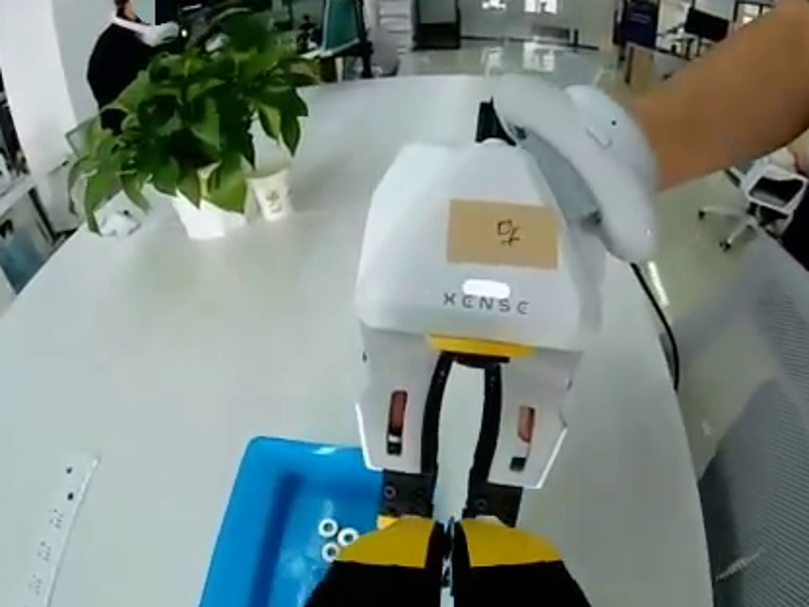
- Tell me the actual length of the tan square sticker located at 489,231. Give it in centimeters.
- 2.5 centimeters.
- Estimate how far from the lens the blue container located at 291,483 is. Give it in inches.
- 11.6 inches.
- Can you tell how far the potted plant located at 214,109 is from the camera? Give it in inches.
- 14.2 inches.
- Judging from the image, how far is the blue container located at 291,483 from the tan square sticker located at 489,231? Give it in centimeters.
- 28.2 centimeters.
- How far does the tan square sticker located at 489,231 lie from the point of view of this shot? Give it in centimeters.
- 9.0 centimeters.
